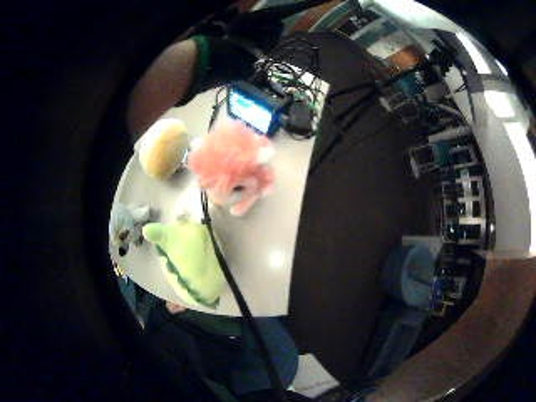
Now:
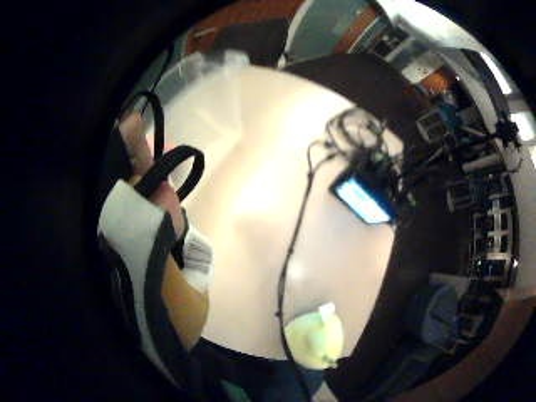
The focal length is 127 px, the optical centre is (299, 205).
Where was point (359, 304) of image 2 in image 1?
[269, 232]
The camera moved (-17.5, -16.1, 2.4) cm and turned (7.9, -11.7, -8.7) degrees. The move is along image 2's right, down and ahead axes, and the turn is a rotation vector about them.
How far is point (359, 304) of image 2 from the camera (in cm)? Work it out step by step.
In image 1: (269, 232)
Lens distortion: too large to triangulate
Depth ~ 24.9 cm
